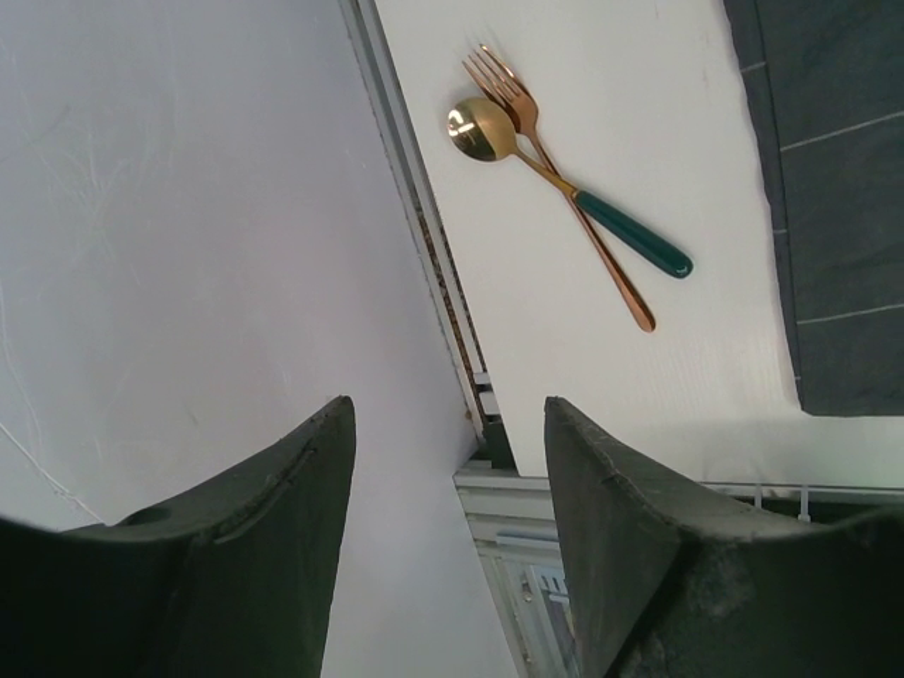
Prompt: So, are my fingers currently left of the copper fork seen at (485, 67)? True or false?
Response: true

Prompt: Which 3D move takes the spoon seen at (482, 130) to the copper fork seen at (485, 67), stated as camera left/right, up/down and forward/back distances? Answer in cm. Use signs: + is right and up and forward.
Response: [0.2, 4.4, 0.4]

